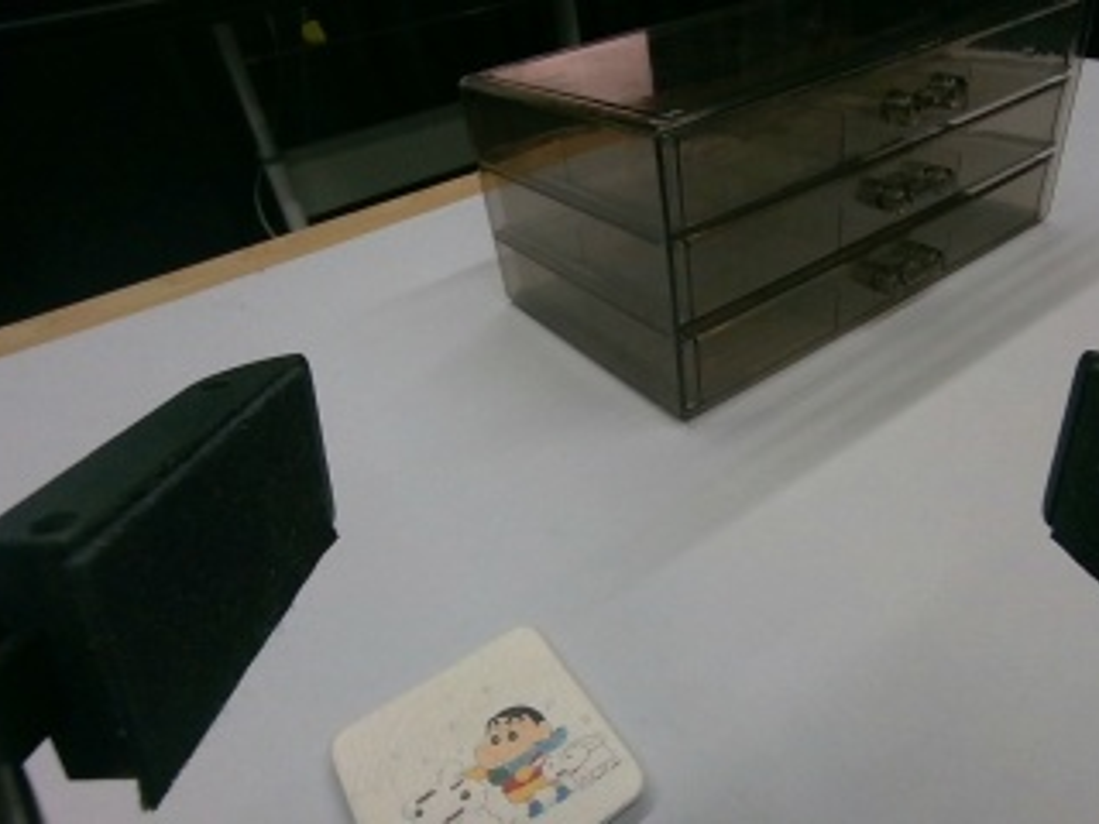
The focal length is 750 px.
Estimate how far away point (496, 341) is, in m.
0.338
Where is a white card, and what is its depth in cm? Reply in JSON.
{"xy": [492, 750], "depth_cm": 17.6}
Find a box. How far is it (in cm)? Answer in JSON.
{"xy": [760, 163], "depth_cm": 24.1}
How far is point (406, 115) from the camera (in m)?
1.653
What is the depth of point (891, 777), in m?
0.166
